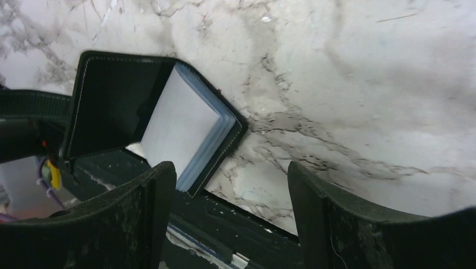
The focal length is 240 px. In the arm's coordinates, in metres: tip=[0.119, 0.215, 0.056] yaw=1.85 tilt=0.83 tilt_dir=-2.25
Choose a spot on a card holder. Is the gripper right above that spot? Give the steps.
Card holder: pixel (121, 79)
Where the gripper would land: (264, 149)
Gap right in the image ≈ -0.084 m
Gap up in the image ≈ 0.053 m
Image right, in the arm's axes = (cos(yaw), sin(yaw)) = (cos(1.85), sin(1.85)) = (-0.276, 0.961)
Image up, in the arm's axes = (-sin(yaw), cos(yaw)) = (-0.961, -0.276)
Move = gap right × image right + gap up × image up = -0.084 × (-0.276, 0.961) + 0.053 × (-0.961, -0.276) = (-0.028, -0.095) m
New position = tip + move = (0.119, 0.215) + (-0.028, -0.095) = (0.091, 0.120) m
Distance to move = √((-0.028)² + (-0.095)²) = 0.099 m
Lined up (within 0.02 m)? 0.099 ≥ 0.02, so no
